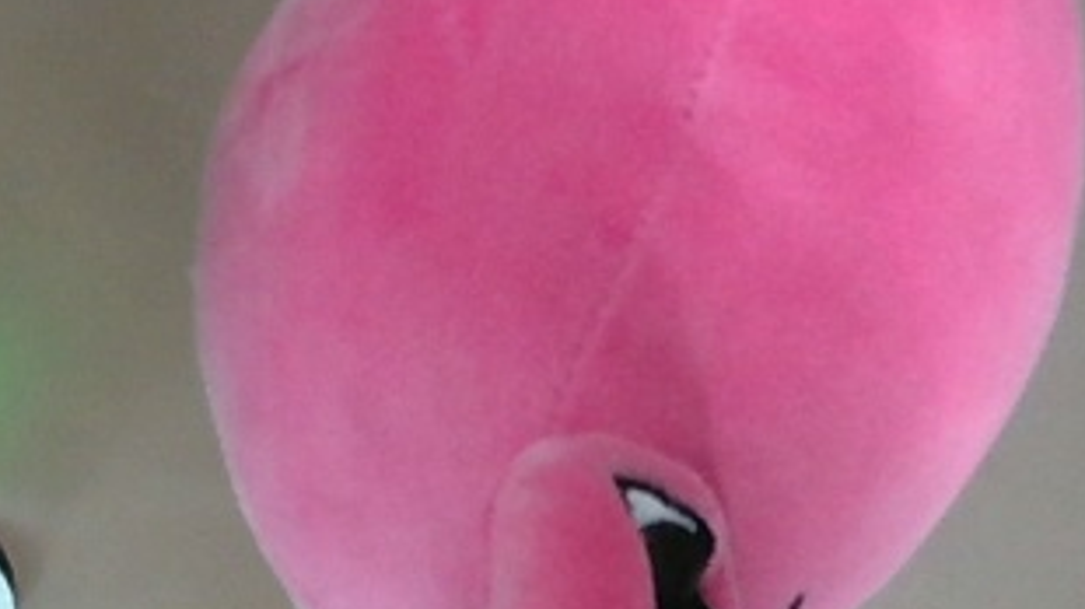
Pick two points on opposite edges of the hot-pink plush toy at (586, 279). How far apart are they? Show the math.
True size ≈ 12.4 cm
Edge pixels: (246, 67), (947, 504)
Size in the image = √((947 - 246)² + (504 - 67)²) = 826 px
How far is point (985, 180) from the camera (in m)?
0.206
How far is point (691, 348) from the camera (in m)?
0.174
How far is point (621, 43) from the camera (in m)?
0.181
